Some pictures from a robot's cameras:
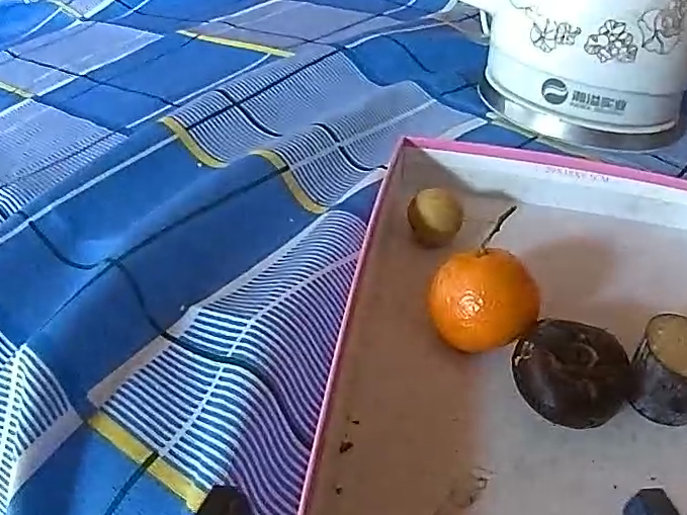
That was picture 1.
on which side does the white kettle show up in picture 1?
right
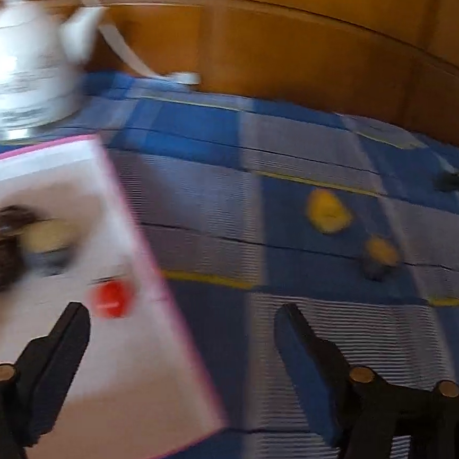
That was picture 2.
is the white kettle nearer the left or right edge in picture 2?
left
